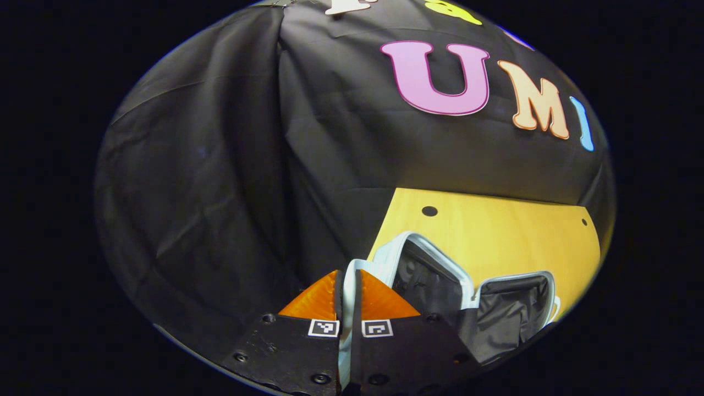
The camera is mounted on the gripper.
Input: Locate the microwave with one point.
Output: no microwave in this image
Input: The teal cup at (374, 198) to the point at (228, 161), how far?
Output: can't see any teal cup
